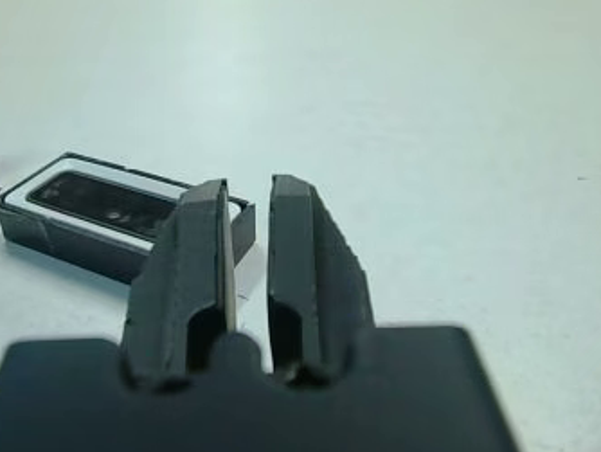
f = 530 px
The spot at pixel [78, 184] is at a depth of 23 cm.
The spot at pixel [591, 15] sits 51 cm from the camera.
The distance from the camera to the spot at pixel [587, 162] is 30 cm.
Comparing the spot at pixel [225, 33] and the spot at pixel [184, 96], the smaller distance from the camera belongs to the spot at pixel [184, 96].
In this image, the depth of the spot at pixel [564, 287] is roughly 22 cm.
